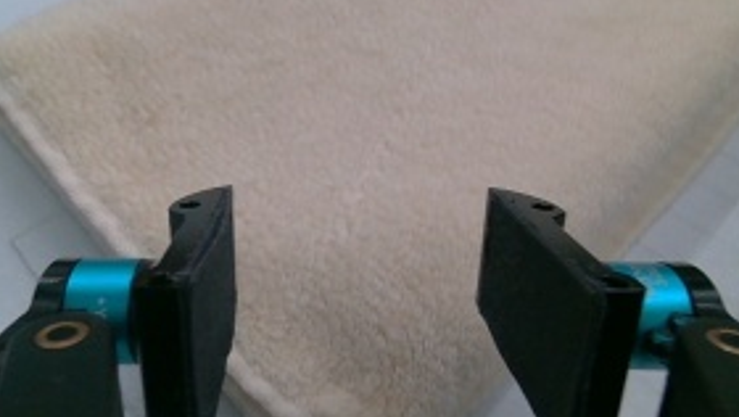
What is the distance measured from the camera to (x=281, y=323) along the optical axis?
127mm

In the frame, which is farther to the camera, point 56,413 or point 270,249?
point 270,249

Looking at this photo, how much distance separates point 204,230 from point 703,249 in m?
0.162

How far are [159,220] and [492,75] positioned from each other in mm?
119

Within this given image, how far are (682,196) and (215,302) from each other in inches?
6.76

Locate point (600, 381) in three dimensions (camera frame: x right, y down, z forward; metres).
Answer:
(0.029, 0.022, 0.075)

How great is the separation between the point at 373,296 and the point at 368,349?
0.49 inches

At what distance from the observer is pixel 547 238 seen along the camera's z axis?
0.087 m

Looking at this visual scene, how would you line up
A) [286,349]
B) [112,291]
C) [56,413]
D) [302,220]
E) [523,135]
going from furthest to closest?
[523,135], [302,220], [286,349], [112,291], [56,413]

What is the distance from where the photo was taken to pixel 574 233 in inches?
6.33

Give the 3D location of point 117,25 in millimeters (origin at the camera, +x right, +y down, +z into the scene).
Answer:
(-82, -60, 178)

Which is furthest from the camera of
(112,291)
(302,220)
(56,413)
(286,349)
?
(302,220)

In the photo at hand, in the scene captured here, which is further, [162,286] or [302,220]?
[302,220]

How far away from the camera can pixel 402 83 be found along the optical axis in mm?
189

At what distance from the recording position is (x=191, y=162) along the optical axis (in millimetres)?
156

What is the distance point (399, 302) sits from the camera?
5.19 inches

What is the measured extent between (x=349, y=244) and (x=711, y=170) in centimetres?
14.0

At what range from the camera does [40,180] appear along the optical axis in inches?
6.73

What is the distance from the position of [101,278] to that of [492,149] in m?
0.124

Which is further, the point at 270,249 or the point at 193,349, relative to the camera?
the point at 270,249

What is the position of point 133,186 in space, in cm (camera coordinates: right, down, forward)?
(-6.4, -0.6, 14.9)

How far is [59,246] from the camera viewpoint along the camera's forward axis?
15.6cm

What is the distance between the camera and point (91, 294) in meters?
0.073
